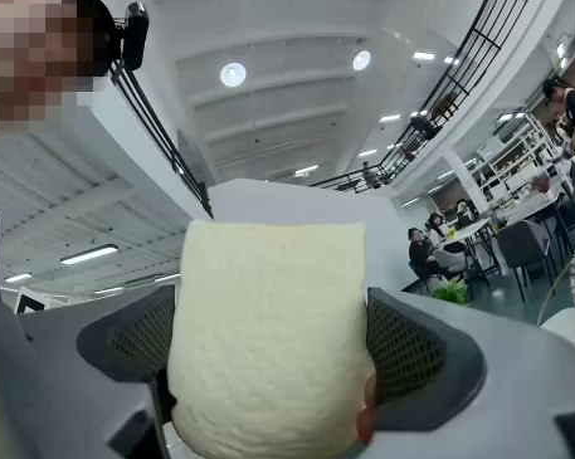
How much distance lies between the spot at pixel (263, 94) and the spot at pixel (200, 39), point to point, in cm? 239
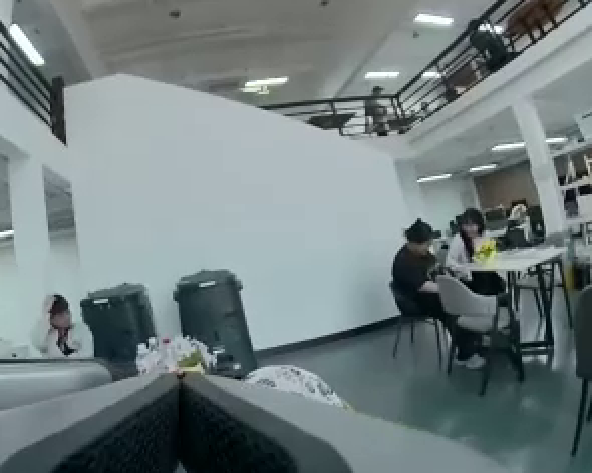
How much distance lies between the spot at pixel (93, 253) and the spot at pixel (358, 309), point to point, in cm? 303
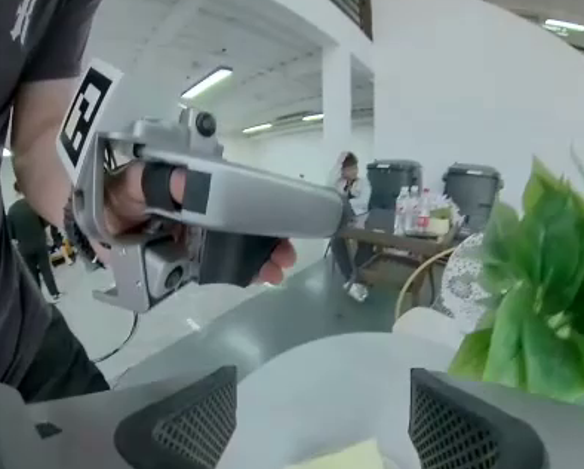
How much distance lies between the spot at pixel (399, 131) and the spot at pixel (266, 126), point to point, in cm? 422
